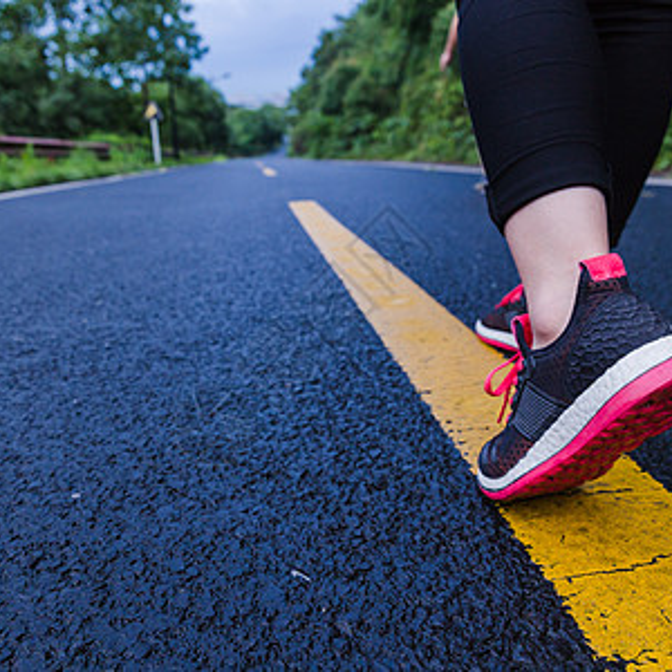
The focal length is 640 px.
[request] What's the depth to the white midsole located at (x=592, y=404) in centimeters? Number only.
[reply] 50.0
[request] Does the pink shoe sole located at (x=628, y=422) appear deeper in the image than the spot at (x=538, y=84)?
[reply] no
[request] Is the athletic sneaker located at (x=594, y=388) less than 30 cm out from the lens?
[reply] no
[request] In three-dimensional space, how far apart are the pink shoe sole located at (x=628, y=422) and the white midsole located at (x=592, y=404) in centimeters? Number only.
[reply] 2.8
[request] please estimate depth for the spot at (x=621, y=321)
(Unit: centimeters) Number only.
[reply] 50.7
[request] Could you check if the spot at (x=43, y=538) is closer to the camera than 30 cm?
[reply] no
